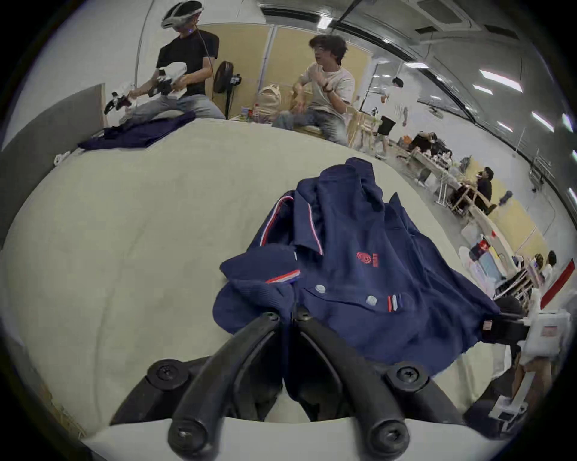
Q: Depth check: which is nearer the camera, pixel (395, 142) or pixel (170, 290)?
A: Pixel (170, 290)
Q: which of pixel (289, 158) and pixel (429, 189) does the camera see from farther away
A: Pixel (429, 189)
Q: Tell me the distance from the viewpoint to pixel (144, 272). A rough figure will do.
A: Approx. 17 centimeters
